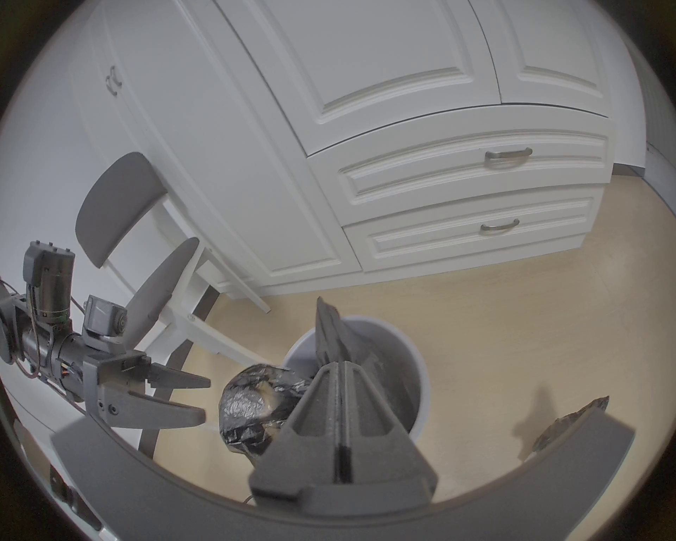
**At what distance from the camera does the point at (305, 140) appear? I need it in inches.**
About 12.2 in

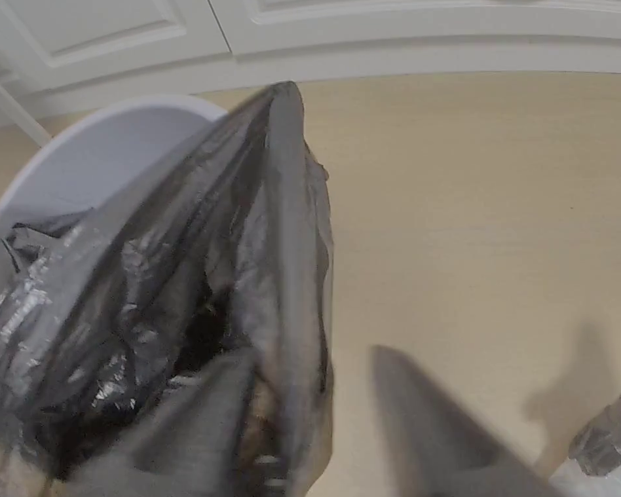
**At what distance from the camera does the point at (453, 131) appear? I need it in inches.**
About 16.4 in

